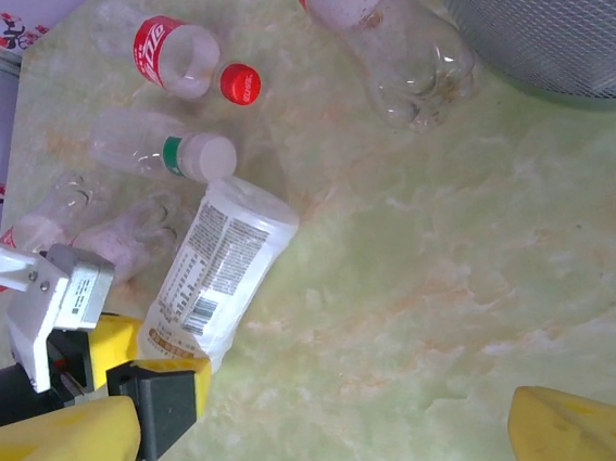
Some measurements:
What's the offset between my fingertips and the white-labelled bottle at pixel x=146, y=143, per axis of my own frame?
(A) right: 14.8 centimetres; up: 0.1 centimetres; forward: 29.9 centimetres (B) left: 14.8 centimetres; up: 0.1 centimetres; forward: 29.9 centimetres
=> B
How far is the red cap at pixel x=240, y=80 from the fingertips, broken down into sideways, up-down and forward-back?
(A) right: 5.9 centimetres; down: 5.2 centimetres; forward: 28.0 centimetres (B) left: 5.9 centimetres; up: 5.2 centimetres; forward: 28.0 centimetres (C) left: 5.9 centimetres; down: 5.2 centimetres; forward: 28.0 centimetres (D) right: 5.9 centimetres; up: 5.2 centimetres; forward: 28.0 centimetres
=> B
